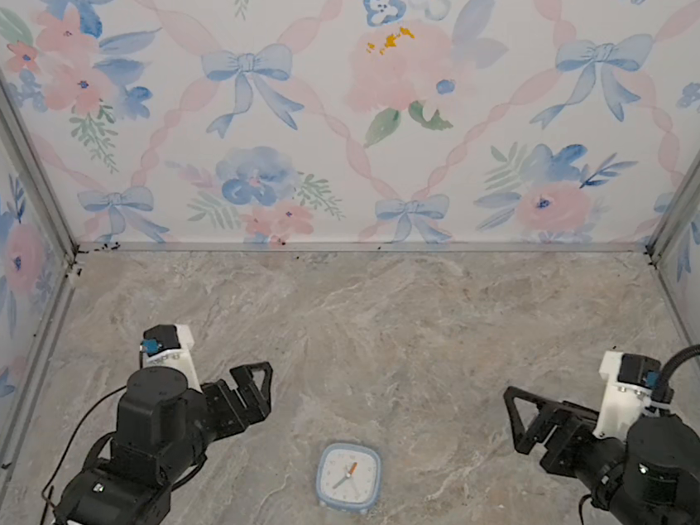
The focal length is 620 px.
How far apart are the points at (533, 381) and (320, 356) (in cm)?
36.3
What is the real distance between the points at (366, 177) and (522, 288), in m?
0.364
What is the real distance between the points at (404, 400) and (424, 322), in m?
0.170
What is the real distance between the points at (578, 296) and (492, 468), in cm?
40.9
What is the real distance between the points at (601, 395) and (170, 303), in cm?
77.2
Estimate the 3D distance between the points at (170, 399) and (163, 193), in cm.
69.3
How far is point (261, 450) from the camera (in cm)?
96.6
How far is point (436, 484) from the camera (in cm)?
93.1
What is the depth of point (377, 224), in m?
1.237
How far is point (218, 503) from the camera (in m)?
0.909
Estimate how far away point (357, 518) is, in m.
0.893
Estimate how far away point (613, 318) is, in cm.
113.2
